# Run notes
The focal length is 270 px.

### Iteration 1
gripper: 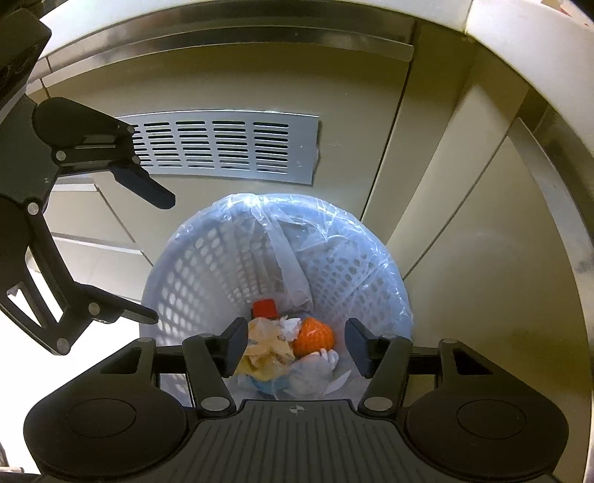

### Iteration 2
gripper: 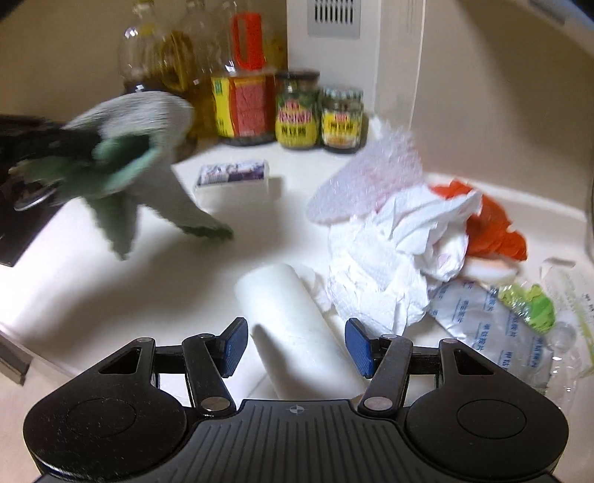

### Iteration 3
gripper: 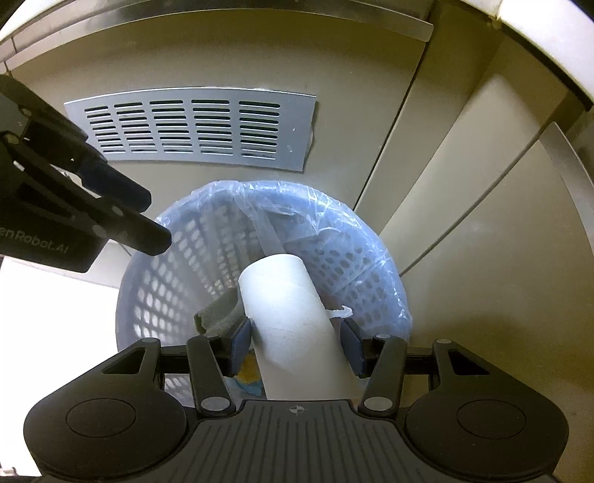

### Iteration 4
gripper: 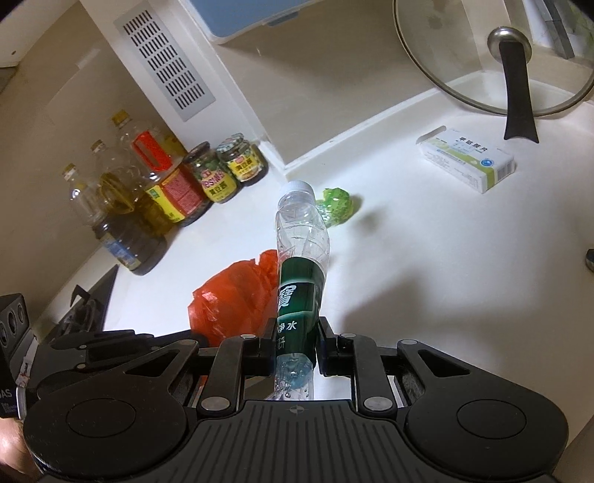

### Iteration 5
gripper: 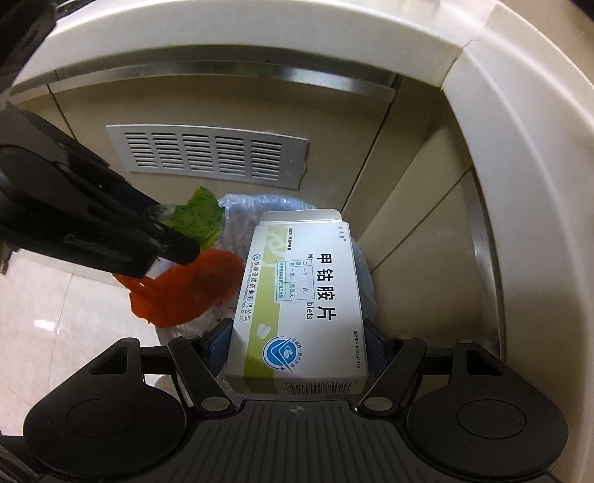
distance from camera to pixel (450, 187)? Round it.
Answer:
0.17 m.
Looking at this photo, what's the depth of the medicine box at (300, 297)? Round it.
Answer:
0.14 m.
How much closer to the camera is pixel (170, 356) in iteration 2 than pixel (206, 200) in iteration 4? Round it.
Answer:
0.49 m.
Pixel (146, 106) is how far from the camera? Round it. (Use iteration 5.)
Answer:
0.21 m.
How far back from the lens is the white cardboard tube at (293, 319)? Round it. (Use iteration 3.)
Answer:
0.13 m.
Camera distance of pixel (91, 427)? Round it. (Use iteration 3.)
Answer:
0.04 m.
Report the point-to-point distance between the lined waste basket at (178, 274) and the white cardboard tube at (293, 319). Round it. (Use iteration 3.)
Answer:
0.17 m.
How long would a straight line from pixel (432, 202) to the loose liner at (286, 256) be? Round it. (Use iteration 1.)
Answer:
0.17 m.
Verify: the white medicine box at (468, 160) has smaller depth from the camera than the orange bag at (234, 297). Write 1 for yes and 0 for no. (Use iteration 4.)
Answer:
0
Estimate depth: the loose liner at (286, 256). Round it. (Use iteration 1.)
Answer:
0.31 m.
